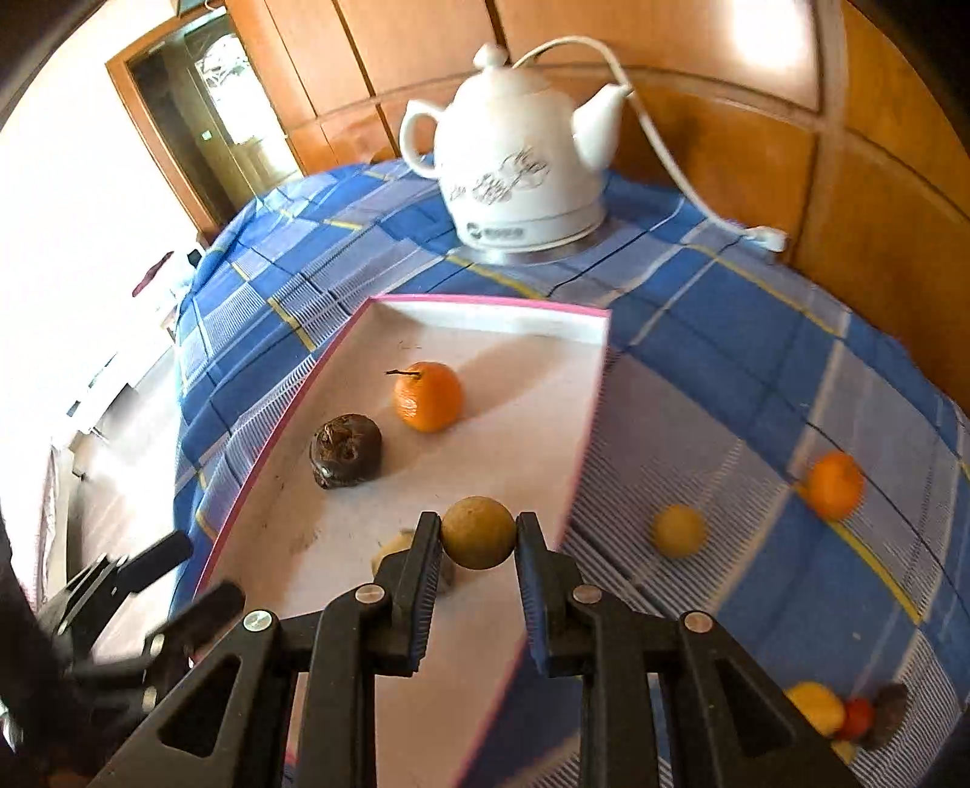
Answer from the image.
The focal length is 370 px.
Question: If a depth cutoff kept only the closer of the small tan round fruit @ column 476, row 526 and the dark brown fruit @ column 345, row 447, would the small tan round fruit @ column 476, row 526 be cut out?
Answer: no

Question: If a second camera were placed far out along the first camera's view direction, facing back at it, which object would it see as more distant, the dark brown fruit @ column 345, row 447 or the small tan round fruit @ column 476, row 526?
Answer: the small tan round fruit

Question: Compared with the tangerine @ column 429, row 397, does the small tan round fruit @ column 476, row 526 have more room between it and the photo's top edge?
Answer: yes

